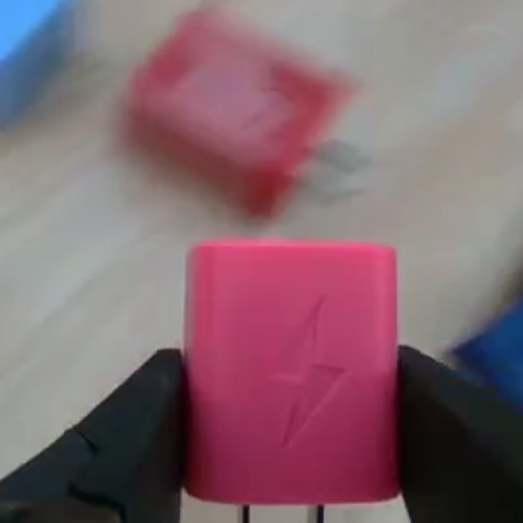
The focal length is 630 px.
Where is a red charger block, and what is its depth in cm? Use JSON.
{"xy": [291, 370], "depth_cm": 9.0}
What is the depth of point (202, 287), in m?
0.09
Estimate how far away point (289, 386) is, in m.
0.09
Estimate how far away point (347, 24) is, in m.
0.24
